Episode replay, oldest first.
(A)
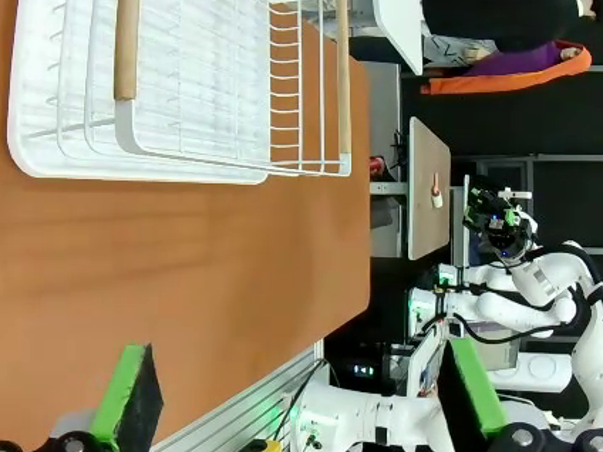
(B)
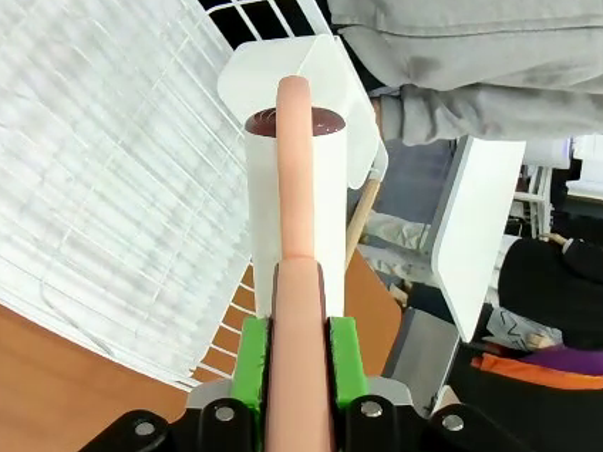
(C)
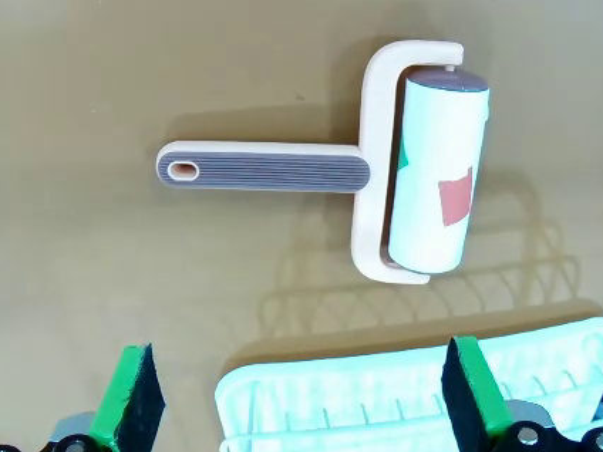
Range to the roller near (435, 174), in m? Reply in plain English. The depth is 0.252 m.
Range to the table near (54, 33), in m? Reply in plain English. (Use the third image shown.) I'd estimate 0.242 m.
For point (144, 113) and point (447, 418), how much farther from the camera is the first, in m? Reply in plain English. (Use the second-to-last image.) Around 0.340 m deeper.
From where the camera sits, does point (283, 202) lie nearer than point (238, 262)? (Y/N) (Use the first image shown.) N
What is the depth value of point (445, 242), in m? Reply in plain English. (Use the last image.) Its depth is about 0.273 m.
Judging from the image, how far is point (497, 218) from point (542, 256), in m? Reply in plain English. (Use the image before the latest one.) Around 0.813 m.
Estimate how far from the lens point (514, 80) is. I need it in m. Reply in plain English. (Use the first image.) About 3.078 m from the camera.
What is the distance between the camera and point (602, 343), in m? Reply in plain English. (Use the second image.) Estimated at 1.994 m.
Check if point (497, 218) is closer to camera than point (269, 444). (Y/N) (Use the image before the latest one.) N
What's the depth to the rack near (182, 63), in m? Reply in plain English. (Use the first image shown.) Roughly 0.556 m from the viewpoint.
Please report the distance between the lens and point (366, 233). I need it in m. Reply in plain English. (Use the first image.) Roughly 1.207 m from the viewpoint.
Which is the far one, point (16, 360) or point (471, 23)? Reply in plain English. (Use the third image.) It's point (16, 360).
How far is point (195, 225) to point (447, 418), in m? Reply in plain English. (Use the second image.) Just about 0.444 m.
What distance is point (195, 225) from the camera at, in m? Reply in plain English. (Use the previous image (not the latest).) The depth is 0.522 m.
